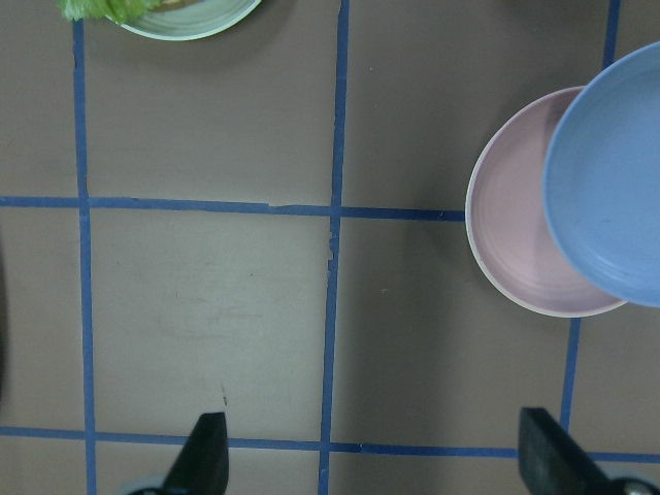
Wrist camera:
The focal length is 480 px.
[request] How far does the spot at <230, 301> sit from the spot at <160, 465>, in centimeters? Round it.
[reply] 19 centimeters
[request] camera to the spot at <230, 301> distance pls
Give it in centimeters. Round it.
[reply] 47 centimeters
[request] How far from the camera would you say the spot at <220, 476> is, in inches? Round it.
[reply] 5 inches
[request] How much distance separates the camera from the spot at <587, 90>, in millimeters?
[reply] 382 millimeters
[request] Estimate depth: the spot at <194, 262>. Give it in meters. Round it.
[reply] 0.47 meters
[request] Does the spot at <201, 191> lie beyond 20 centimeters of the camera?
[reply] Yes
